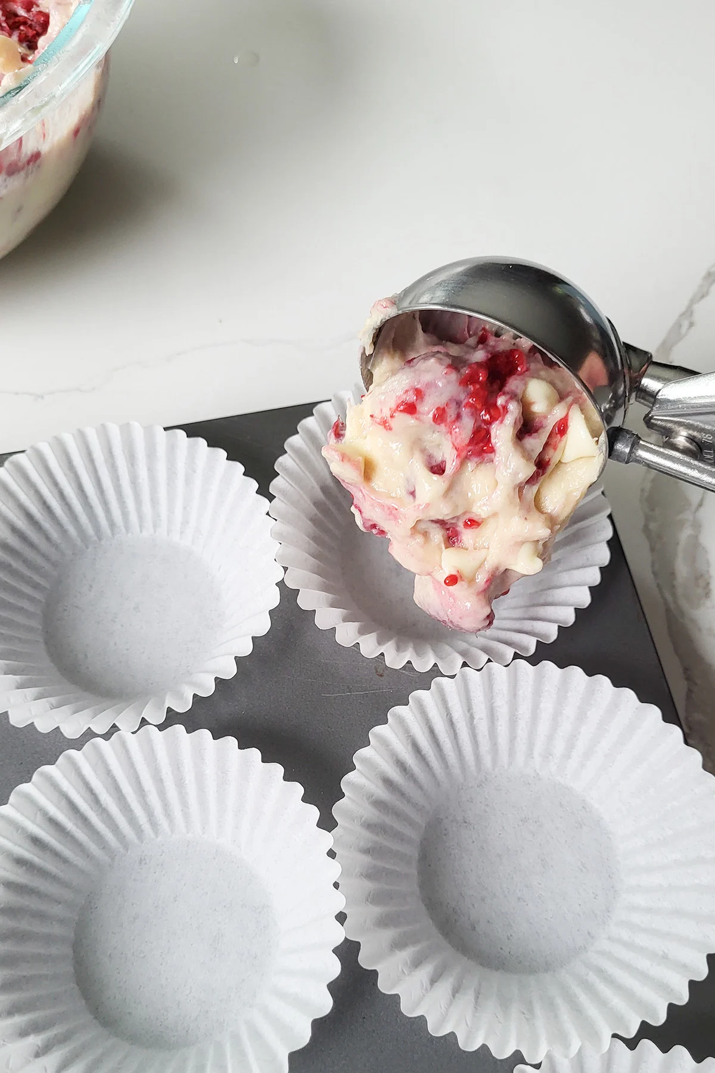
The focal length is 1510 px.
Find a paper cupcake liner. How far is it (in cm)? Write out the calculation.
Location: (385, 585)
Edges: (276, 527), (571, 620)
Size in the image = sqrt((571 - 276)^2 + (620 - 527)^2) = 309 px
Actual size ≈ 6.9 cm
Depth = focal length * actual size / size in the image = 1510 * 6.9 / 309 = 33.7 cm
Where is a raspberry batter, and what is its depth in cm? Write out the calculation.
Location: (464, 457)
Edges: (438, 316), (490, 622)
Size in the image = sqrt((490 - 438)^2 + (622 - 316)^2) = 310 px
Actual size ≈ 6.2 cm
Depth = focal length * actual size / size in the image = 1510 * 6.2 / 310 = 30.2 cm
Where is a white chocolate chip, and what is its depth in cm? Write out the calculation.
Location: (565, 486)
Edges: (540, 511), (597, 457)
Size in the image = sqrt((597 - 540)^2 + (511 - 457)^2) = 79 px
Actual size ≈ 1.6 cm
Depth = focal length * actual size / size in the image = 1510 * 1.6 / 79 = 30.6 cm
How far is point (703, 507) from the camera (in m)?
0.373
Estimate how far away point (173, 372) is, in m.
0.388
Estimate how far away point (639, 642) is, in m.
0.335
